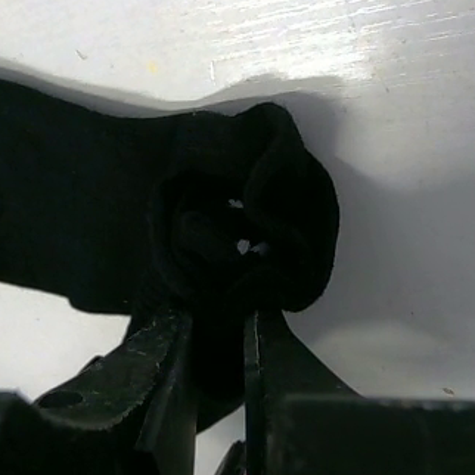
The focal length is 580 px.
Drawing a vertical divider line midway between the small roll near x=257, y=216 and the black sock near x=15, y=185, which side of it is the black sock near x=15, y=185 on, left or right?
left
From the camera's angle, does the small roll near x=257, y=216 head right if it's pushed at the black sock near x=15, y=185?
no
